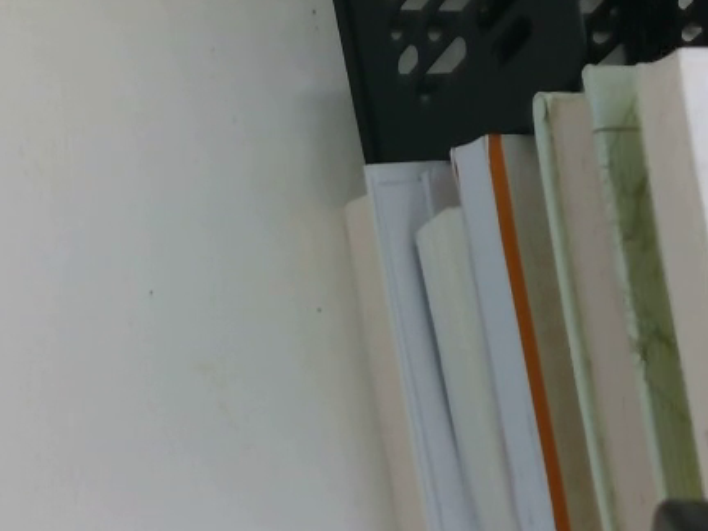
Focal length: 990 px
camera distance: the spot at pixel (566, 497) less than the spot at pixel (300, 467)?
Yes
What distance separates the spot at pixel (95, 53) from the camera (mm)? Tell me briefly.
Maybe 314 mm.
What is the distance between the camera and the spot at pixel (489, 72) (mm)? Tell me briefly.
Roughly 313 mm.
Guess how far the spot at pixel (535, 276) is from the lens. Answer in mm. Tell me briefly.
Estimated at 289 mm.
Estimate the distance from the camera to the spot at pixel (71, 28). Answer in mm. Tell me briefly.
Around 312 mm.
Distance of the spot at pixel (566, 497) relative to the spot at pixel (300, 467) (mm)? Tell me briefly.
~88 mm
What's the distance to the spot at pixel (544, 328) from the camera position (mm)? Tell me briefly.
Maybe 287 mm.
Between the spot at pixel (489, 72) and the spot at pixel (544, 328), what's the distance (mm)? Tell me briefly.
Looks like 83 mm.
